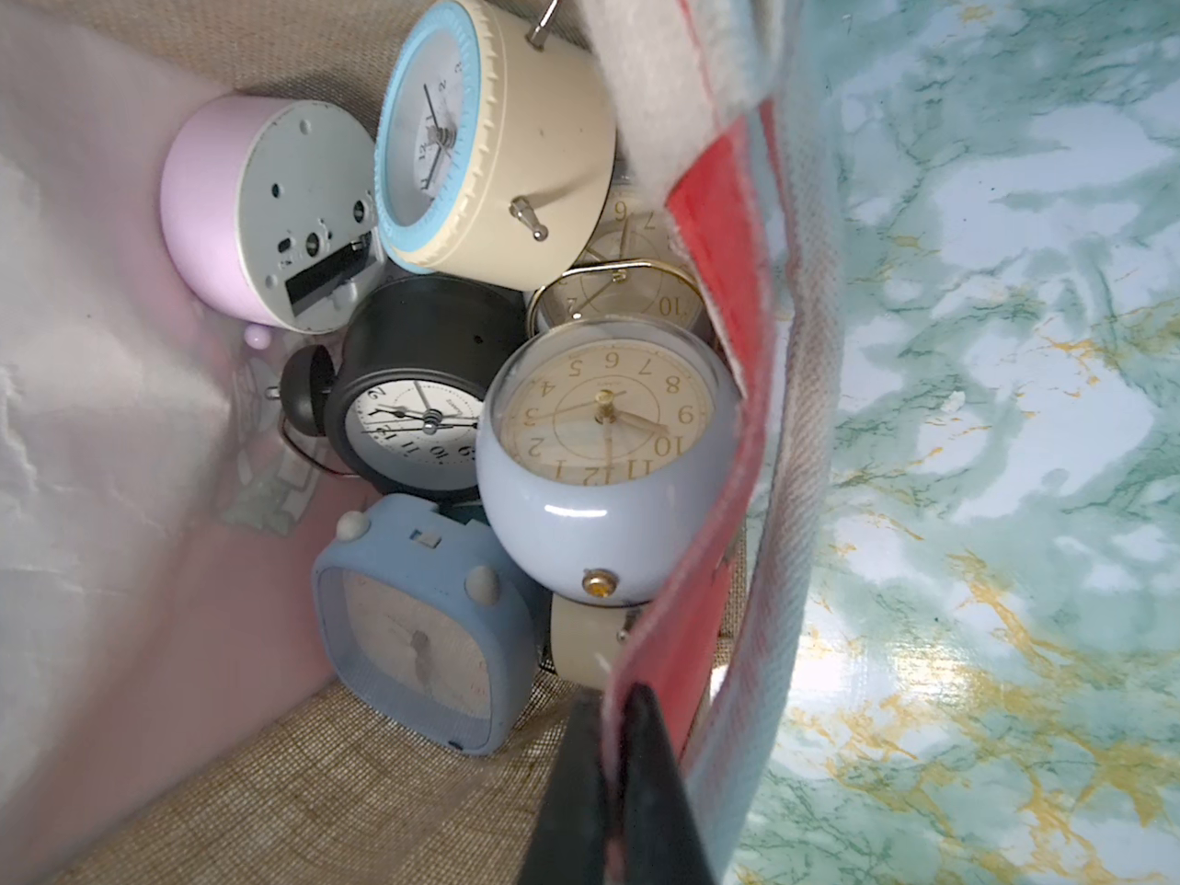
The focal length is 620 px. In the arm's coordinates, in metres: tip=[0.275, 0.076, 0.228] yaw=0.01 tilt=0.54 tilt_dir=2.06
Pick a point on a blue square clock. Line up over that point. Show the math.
Blue square clock: pixel (428, 606)
Spot straight below the gripper: (699, 489)
Offset right in the picture ≈ -0.083 m
Offset up in the picture ≈ -0.023 m
Picture right, in the arm's axes = (cos(yaw), sin(yaw)) = (cos(0.01), sin(0.01)) = (1.000, 0.010)
Picture up, in the arm's axes = (-sin(yaw), cos(yaw)) = (-0.010, 1.000)
Move = offset right * picture right + offset up * picture up = -0.083 * (1.000, 0.010) + (-0.023) * (-0.010, 1.000) = (-0.083, -0.024) m
New position = tip + move = (0.275, 0.076) + (-0.083, -0.024) = (0.192, 0.052) m
Distance to move = sqrt((-0.083)^2 + (-0.024)^2) = 0.086 m
Lined up already (within 0.02 m)? 0.086 >= 0.02, so no
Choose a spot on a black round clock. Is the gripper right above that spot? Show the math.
Black round clock: pixel (434, 334)
Spot straight below the gripper: (699, 489)
Offset right in the picture ≈ -0.083 m
Offset up in the picture ≈ 0.066 m
Picture right, in the arm's axes = (cos(yaw), sin(yaw)) = (cos(0.01), sin(0.01)) = (1.000, 0.010)
Picture up, in the arm's axes = (-sin(yaw), cos(yaw)) = (-0.010, 1.000)
Move = offset right * picture right + offset up * picture up = -0.083 * (1.000, 0.010) + 0.066 * (-0.010, 1.000) = (-0.084, 0.065) m
New position = tip + move = (0.275, 0.076) + (-0.084, 0.065) = (0.191, 0.141) m
Distance to move = sqrt((-0.084)^2 + 0.065^2) = 0.106 m
Lined up (within 0.02 m)? 0.106 >= 0.02, so no
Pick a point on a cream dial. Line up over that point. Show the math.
Cream dial: pixel (605, 415)
Spot straight below the gripper: (699, 489)
Offset right in the picture ≈ -0.018 m
Offset up in the picture ≈ 0.040 m
Picture right, in the arm's axes = (cos(yaw), sin(yaw)) = (cos(0.01), sin(0.01)) = (1.000, 0.010)
Picture up, in the arm's axes = (-sin(yaw), cos(yaw)) = (-0.010, 1.000)
Move = offset right * picture right + offset up * picture up = -0.018 * (1.000, 0.010) + 0.040 * (-0.010, 1.000) = (-0.018, 0.040) m
New position = tip + move = (0.275, 0.076) + (-0.018, 0.040) = (0.257, 0.116) m
Distance to move = sqrt((-0.018)^2 + 0.040^2) = 0.044 m
Lined up already (within 0.02 m)? 0.044 >= 0.02, so no
